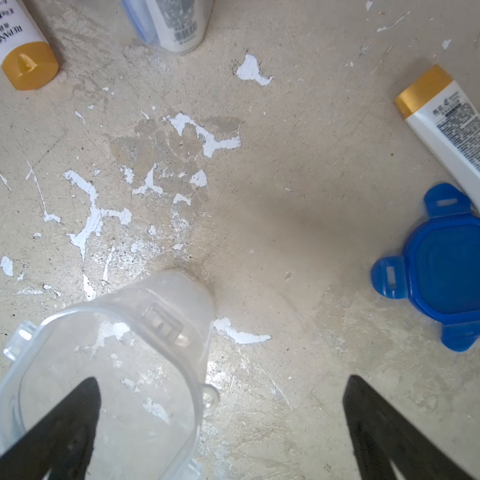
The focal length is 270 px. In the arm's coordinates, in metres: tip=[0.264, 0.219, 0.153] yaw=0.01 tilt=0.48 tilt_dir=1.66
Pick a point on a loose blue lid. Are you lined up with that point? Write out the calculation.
Loose blue lid: pixel (449, 267)
Spot straight below the gripper: (228, 303)
Offset right in the picture ≈ 0.183 m
Offset up in the picture ≈ 0.033 m
Picture right, in the arm's axes = (cos(yaw), sin(yaw)) = (cos(0.01), sin(0.01)) = (1.000, 0.010)
Picture up, in the arm's axes = (-sin(yaw), cos(yaw)) = (-0.010, 1.000)
Move = offset right × picture right + offset up × picture up = 0.183 × (1.000, 0.010) + 0.033 × (-0.010, 1.000) = (0.183, 0.035) m
Goal = tip + move = (0.264, 0.219) + (0.183, 0.035) = (0.447, 0.254) m
Distance to move = √(0.183² + 0.035²) = 0.186 m
Lined up (within 0.02 m)? 0.186 ≥ 0.02, so no
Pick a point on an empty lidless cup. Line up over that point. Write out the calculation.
Empty lidless cup: pixel (109, 375)
Spot straight below the gripper: (228, 303)
Offset right in the picture ≈ -0.108 m
Offset up in the picture ≈ -0.063 m
Picture right, in the arm's axes = (cos(yaw), sin(yaw)) = (cos(0.01), sin(0.01)) = (1.000, 0.010)
Picture up, in the arm's axes = (-sin(yaw), cos(yaw)) = (-0.010, 1.000)
Move = offset right × picture right + offset up × picture up = -0.108 × (1.000, 0.010) + (-0.063) × (-0.010, 1.000) = (-0.107, -0.064) m
Goal = tip + move = (0.264, 0.219) + (-0.107, -0.064) = (0.157, 0.155) m
Distance to move = √((-0.107)² + (-0.064)²) = 0.125 m
Lined up to begin with (within 0.02 m)? 0.125 ≥ 0.02, so no
